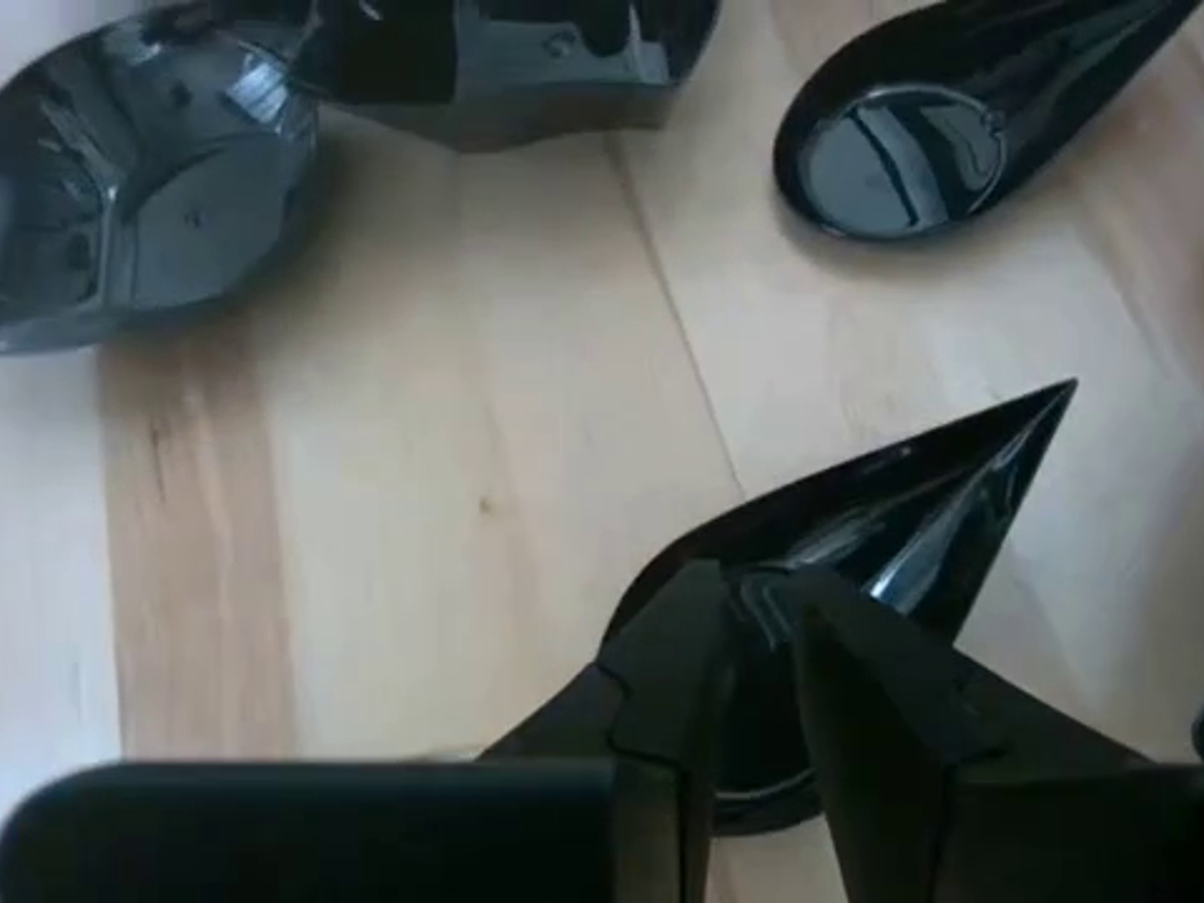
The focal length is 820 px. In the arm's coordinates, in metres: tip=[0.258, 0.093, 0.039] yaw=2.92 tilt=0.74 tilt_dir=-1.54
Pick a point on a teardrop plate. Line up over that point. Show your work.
Teardrop plate: pixel (869, 540)
Where the gripper would land: (790, 634)
Error right in the picture ≈ 0.016 m
Error up in the picture ≈ 0.012 m
Picture right, in the arm's axes = (cos(yaw), sin(yaw)) = (cos(2.92), sin(2.92)) = (-0.976, 0.220)
Picture up, in the arm's axes = (-sin(yaw), cos(yaw)) = (-0.220, -0.976)
Move = error right × picture right + error up × picture up = 0.016 × (-0.976, 0.220) + 0.012 × (-0.220, -0.976) = (-0.018, -0.008) m
New position = tip + move = (0.258, 0.093) + (-0.018, -0.008) = (0.240, 0.085) m
Length of the move = √((-0.018)² + (-0.008)²) = 0.01970 m
Lined up to begin with (within 0.02 m)? 0.01970 < 0.02, so yes
